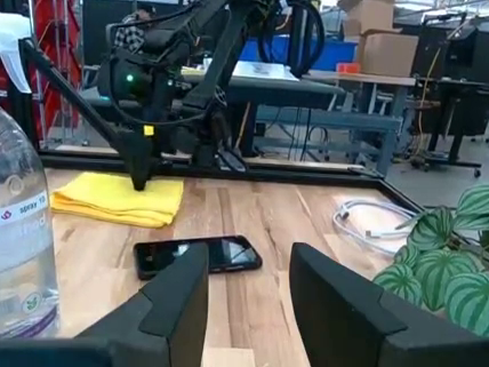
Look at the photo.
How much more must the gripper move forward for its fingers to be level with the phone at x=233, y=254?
Approx. 31.1 centimetres.
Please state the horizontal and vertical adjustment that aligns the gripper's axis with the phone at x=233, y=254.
Right: 1.0 centimetres, down: 17.1 centimetres.
